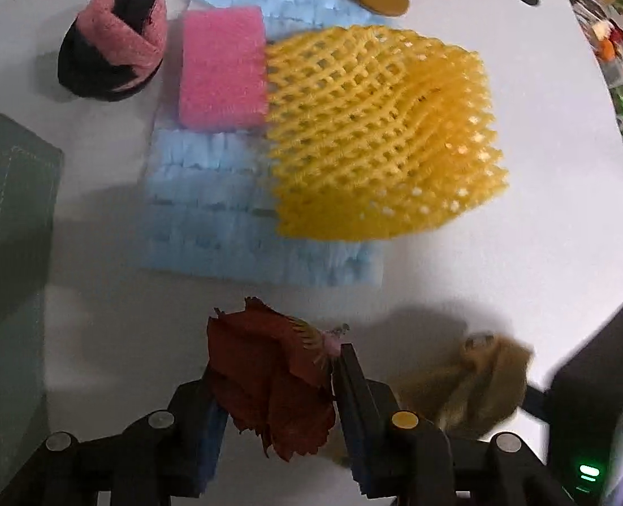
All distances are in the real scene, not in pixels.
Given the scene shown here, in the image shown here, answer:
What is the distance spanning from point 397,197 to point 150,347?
5.92 inches

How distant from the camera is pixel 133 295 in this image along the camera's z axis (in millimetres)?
167

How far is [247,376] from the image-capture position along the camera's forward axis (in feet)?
0.303

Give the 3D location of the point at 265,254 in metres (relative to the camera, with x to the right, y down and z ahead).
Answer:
(-0.023, 0.001, 0.178)

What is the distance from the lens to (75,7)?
156mm

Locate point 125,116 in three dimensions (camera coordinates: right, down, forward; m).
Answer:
(-0.103, -0.078, 0.166)

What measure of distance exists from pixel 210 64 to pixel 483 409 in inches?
8.77

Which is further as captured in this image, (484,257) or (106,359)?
(484,257)

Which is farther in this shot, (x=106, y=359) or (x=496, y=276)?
(x=496, y=276)

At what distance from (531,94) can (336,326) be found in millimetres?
247

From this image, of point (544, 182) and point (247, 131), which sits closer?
point (247, 131)

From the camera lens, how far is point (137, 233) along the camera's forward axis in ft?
0.549

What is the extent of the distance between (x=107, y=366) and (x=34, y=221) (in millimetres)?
89

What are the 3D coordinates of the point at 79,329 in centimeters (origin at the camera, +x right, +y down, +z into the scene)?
(-12.8, 4.2, 16.0)

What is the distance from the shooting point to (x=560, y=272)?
0.229m

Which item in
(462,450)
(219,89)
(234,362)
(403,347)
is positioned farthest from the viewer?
(403,347)

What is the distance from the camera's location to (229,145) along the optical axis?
0.174 m

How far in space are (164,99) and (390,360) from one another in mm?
199

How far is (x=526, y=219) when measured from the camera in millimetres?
220

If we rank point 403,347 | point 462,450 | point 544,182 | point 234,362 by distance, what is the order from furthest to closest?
point 544,182
point 403,347
point 234,362
point 462,450

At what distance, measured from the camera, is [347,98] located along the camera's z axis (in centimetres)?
16.1

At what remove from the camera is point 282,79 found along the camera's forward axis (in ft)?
0.511

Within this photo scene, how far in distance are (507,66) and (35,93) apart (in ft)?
1.130
